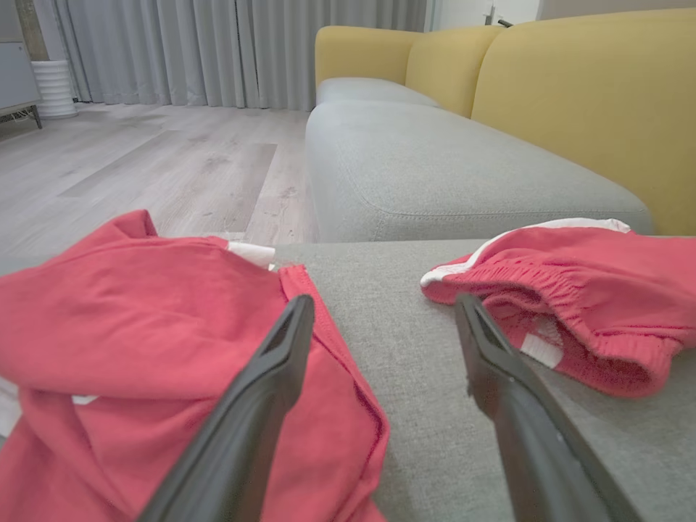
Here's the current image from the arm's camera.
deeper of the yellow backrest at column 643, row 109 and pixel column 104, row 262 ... The yellow backrest at column 643, row 109.
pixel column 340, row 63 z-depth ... 252 cm.
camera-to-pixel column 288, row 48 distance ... 315 cm.
